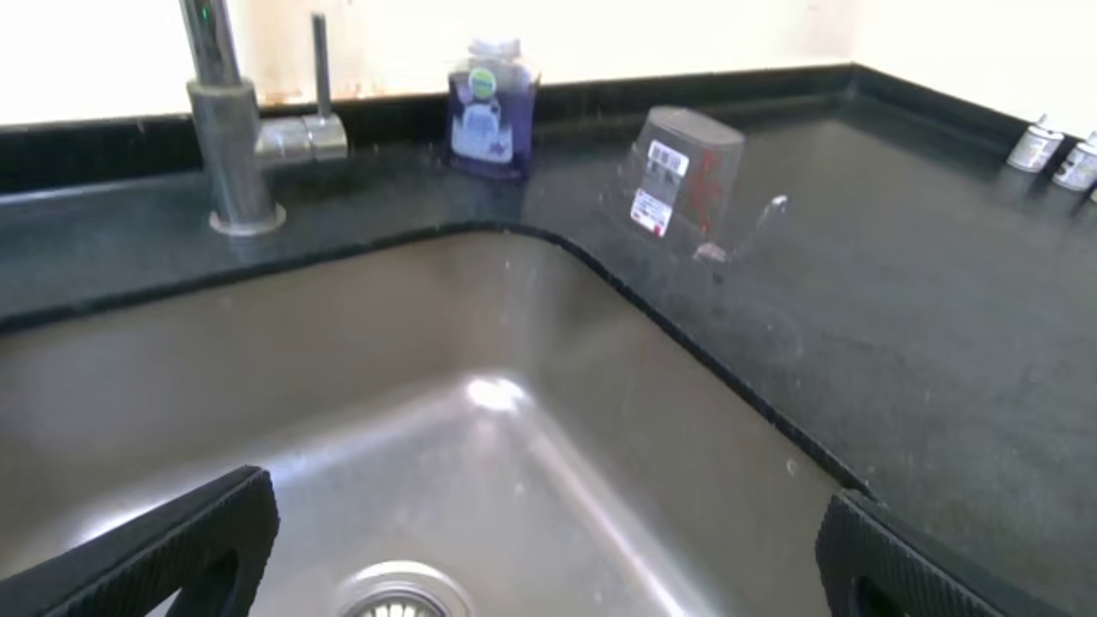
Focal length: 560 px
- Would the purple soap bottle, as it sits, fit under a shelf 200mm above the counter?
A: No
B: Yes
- B: Yes
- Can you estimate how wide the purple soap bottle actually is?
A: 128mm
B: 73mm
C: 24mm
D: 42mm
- B: 73mm
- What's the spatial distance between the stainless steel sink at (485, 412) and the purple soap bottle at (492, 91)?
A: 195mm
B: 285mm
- B: 285mm
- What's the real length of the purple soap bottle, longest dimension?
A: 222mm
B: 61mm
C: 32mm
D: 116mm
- D: 116mm
